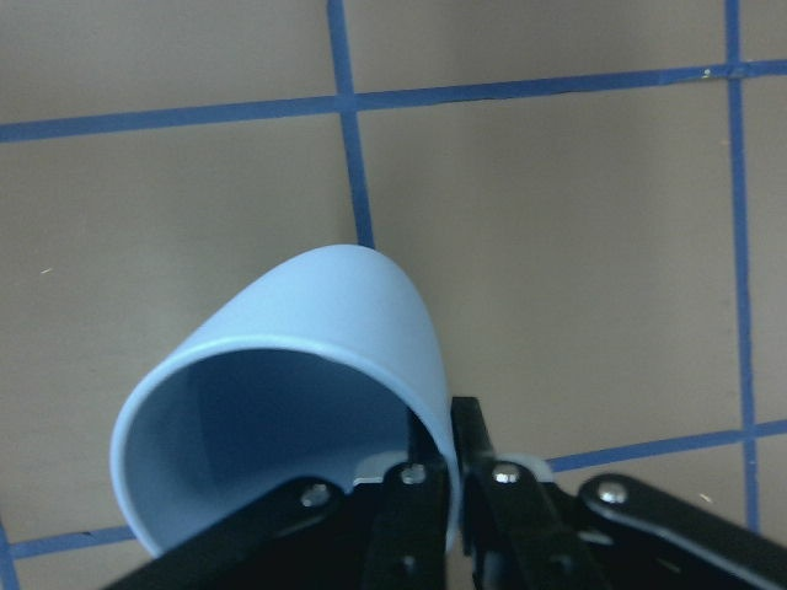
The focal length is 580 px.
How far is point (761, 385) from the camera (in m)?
0.386
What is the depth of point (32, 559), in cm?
34.3
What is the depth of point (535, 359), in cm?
36.5
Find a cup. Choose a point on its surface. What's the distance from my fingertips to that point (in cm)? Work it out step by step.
Where the fingertips would meet: pixel (445, 432), depth ≈ 15.9 cm
Cup: pixel (299, 381), depth ≈ 20.3 cm
Forward = object depth - fingertip depth = 20.3 - 15.9 = 4.4 cm
Right of the fingertips ≈ -4.8 cm
Down from the fingertips ≈ -0.7 cm
Distance = sqrt(forward^2 + right^2 + down^2) = sqrt(4.4^2 + (-4.8)^2 + (-0.7)^2) = 6.5 cm
